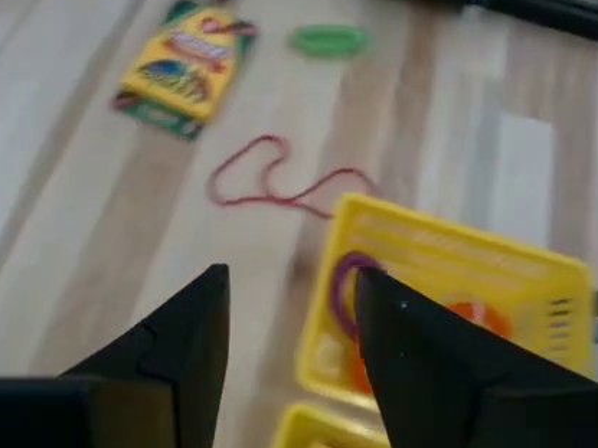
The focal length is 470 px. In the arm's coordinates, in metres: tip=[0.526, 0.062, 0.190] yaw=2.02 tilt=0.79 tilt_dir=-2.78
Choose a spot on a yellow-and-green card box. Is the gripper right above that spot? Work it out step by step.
Yellow-and-green card box: at (185, 66)
Spot straight below the gripper: (239, 366)
Offset right in the image ≈ -0.046 m
Offset up in the image ≈ 0.214 m
Image right, in the arm's axes = (cos(yaw), sin(yaw)) = (cos(2.02), sin(2.02)) = (-0.434, 0.901)
Image up, in the arm's axes = (-sin(yaw), cos(yaw)) = (-0.901, -0.434)
Move = offset right · image right + offset up · image up = -0.046 · (-0.434, 0.901) + 0.214 · (-0.901, -0.434) = (-0.173, -0.134) m
New position = tip + move = (0.526, 0.062) + (-0.173, -0.134) = (0.353, -0.072) m
Length of the move = √((-0.173)² + (-0.134)²) = 0.219 m
Lined up (within 0.02 m)? 0.219 ≥ 0.02, so no
